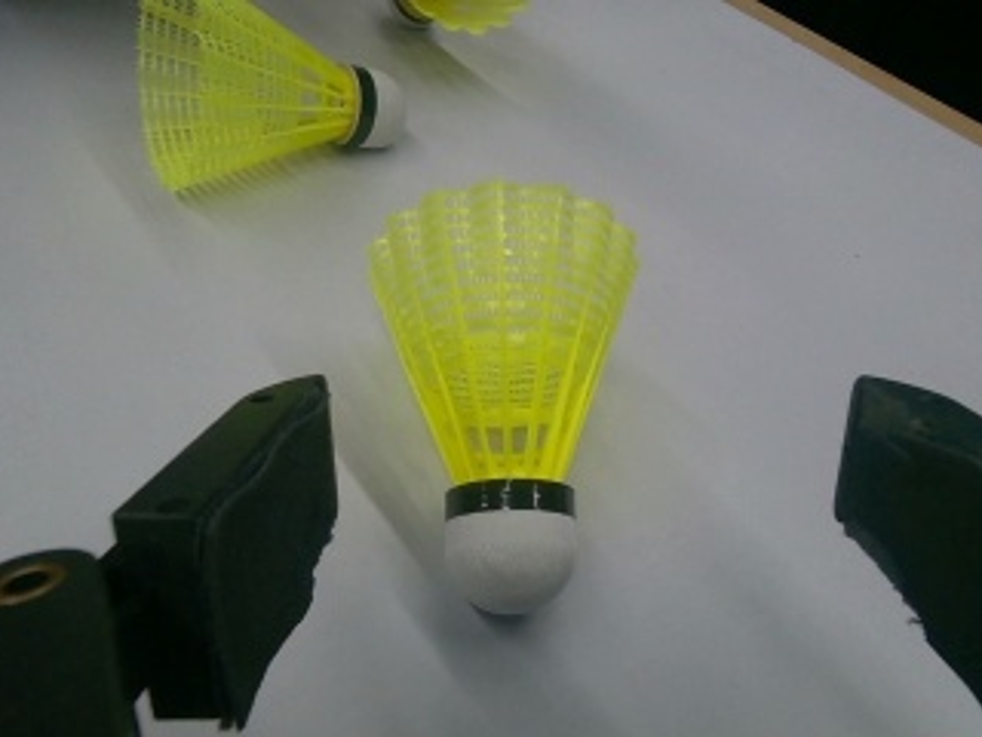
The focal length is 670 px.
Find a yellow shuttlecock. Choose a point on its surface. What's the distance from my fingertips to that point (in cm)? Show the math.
Where the fingertips would meet: at (582, 407), depth ≈ 11.2 cm
Yellow shuttlecock: at (501, 265), depth ≈ 13.6 cm
Forward = object depth − fingertip depth = 13.6 − 11.2 = 2.4 cm
Right of the fingertips ≈ -1.5 cm
Down from the fingertips ≈ -2.7 cm
Straight-line distance = √(forward² + right² + down²) = √(2.4² + (-1.5)² + (-2.7)²) = 3.9 cm
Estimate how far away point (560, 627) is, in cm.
13.9
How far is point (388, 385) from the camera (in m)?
0.17
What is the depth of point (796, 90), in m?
0.36
